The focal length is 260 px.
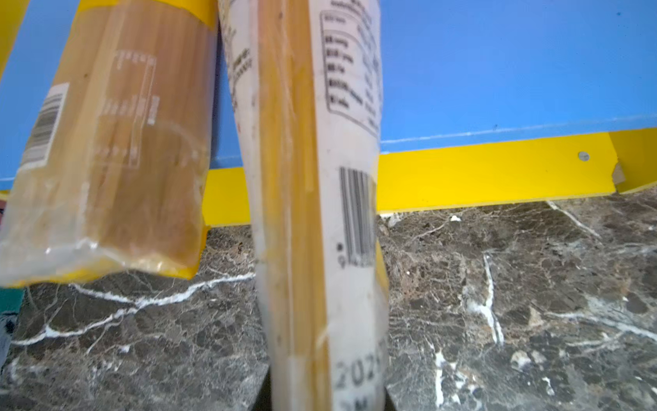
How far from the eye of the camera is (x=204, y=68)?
140 mm

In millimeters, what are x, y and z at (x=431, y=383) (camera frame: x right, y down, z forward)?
(88, 143, 231)

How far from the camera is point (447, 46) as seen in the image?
0.149 m

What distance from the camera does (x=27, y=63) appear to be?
17.0 cm

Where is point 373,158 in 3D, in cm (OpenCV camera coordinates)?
(1.2, -1.2, 6.9)

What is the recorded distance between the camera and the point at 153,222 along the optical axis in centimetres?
10.6

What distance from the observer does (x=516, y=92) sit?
13.8 cm

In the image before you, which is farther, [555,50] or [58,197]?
[555,50]

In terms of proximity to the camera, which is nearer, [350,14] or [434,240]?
[350,14]

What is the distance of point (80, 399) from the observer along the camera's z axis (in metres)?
0.248

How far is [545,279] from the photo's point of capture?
0.246 meters

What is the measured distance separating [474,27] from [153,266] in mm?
200

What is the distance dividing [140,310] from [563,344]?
395mm

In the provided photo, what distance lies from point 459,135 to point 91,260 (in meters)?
0.170

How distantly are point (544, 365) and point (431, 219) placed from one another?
14.4cm

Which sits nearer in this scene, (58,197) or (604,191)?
(58,197)

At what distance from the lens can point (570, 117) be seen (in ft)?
0.436

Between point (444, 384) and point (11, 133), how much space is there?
1.164 ft

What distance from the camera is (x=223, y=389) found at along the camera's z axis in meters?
0.241

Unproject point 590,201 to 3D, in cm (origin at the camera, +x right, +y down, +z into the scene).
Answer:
(25.6, -0.4, 26.1)

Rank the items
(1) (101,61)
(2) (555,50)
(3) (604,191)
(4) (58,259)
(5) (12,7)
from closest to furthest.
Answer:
(4) (58,259)
(1) (101,61)
(2) (555,50)
(5) (12,7)
(3) (604,191)

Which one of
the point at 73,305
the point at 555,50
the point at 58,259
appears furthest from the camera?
the point at 73,305

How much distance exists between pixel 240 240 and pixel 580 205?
0.342m
